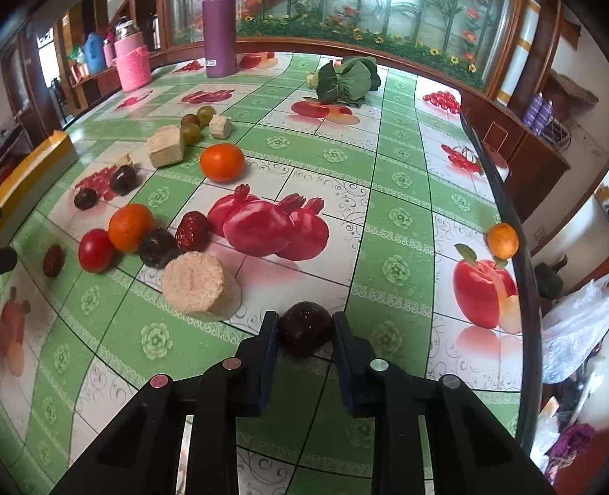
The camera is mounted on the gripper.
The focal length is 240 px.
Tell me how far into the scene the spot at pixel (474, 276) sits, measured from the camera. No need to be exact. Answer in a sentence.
The distance between the lens and the spot at pixel (474, 276) is 15 centimeters.

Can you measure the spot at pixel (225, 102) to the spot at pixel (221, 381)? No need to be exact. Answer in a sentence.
Measured in 3D, the distance from the spot at pixel (225, 102) to the spot at pixel (221, 381) is 34 centimeters.

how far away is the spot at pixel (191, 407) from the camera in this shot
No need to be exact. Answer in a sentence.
The photo places the spot at pixel (191, 407) at a depth of 6 centimeters.

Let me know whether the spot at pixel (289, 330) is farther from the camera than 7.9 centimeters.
yep

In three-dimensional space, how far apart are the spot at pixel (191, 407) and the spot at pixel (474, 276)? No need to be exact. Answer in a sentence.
distance from the spot at pixel (191, 407) to the spot at pixel (474, 276) is roughly 20 centimeters

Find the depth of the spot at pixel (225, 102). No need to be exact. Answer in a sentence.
From the lens, the spot at pixel (225, 102) is about 28 centimeters away.

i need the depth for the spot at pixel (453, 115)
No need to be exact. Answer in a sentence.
From the viewpoint of this photo, the spot at pixel (453, 115) is 34 centimeters away.

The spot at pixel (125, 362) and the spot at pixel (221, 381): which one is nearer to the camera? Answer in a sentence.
Looking at the spot at pixel (125, 362) and the spot at pixel (221, 381), the camera sits closer to the spot at pixel (221, 381).

